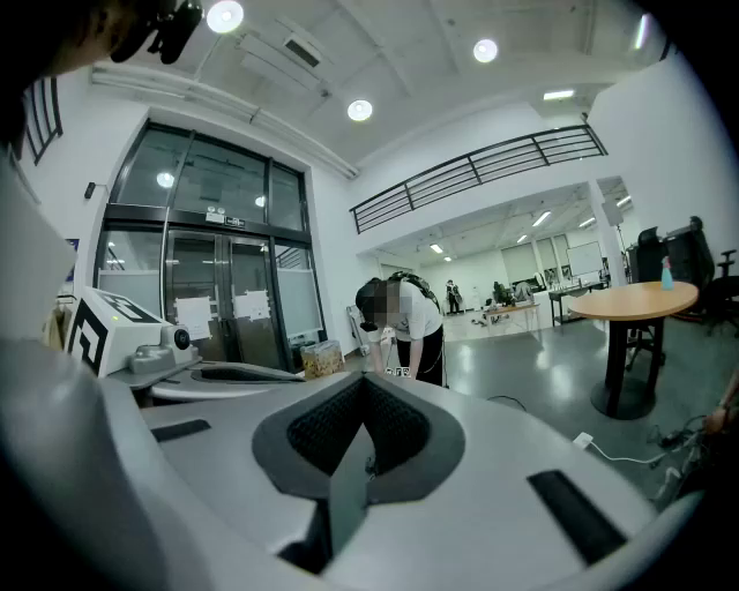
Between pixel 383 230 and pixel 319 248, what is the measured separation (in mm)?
1607

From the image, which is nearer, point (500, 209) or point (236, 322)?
point (236, 322)

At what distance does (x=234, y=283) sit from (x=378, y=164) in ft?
14.716

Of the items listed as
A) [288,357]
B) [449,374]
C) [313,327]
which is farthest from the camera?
[313,327]

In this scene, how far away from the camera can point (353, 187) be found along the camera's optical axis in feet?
15.509

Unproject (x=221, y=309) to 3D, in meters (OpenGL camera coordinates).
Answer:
(-2.051, -0.319, -2.074)

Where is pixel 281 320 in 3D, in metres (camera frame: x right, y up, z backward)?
(-1.431, -0.560, -2.797)

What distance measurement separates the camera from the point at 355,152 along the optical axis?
4066 mm

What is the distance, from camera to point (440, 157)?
3271 mm

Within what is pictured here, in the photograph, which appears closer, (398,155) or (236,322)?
(236,322)

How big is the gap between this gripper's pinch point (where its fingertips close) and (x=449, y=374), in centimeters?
243.4

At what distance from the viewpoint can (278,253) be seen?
10.382 ft

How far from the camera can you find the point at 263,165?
311.9 centimetres

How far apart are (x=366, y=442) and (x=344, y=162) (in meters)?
5.573

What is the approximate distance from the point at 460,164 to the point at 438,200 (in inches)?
39.90

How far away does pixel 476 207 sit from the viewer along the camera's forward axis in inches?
112.96

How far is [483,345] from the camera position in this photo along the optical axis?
2.620 metres

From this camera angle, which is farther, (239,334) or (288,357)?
(288,357)

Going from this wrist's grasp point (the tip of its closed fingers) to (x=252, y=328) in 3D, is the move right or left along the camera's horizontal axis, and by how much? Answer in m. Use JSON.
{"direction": "left", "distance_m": 1.741}

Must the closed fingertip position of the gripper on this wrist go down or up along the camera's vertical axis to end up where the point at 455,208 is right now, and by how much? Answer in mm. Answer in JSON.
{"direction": "up", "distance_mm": 1648}

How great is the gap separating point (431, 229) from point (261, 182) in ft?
12.468

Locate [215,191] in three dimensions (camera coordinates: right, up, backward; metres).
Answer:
(-2.618, 1.694, -2.262)

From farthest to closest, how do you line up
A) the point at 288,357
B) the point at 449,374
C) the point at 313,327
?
1. the point at 313,327
2. the point at 288,357
3. the point at 449,374

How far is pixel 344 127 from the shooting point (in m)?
3.262

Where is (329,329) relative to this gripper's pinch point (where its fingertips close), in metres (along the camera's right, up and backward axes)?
(-0.720, -0.811, -3.399)

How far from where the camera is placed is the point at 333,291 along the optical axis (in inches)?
142.00

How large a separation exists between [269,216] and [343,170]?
2.712 m
